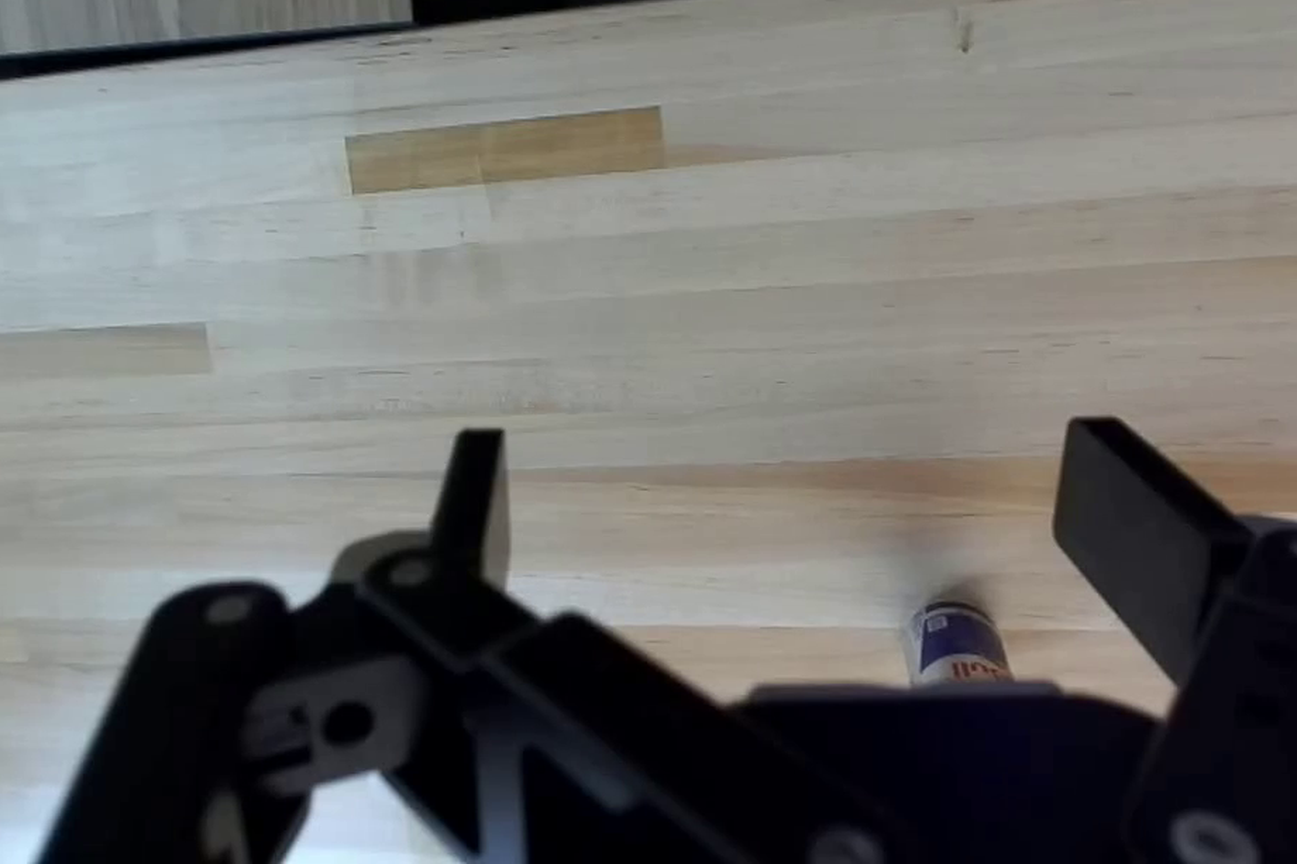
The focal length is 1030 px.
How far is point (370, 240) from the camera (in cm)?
62.0
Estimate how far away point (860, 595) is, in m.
0.598
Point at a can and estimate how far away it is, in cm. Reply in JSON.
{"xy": [953, 642], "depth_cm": 54.2}
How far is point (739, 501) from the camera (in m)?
0.602
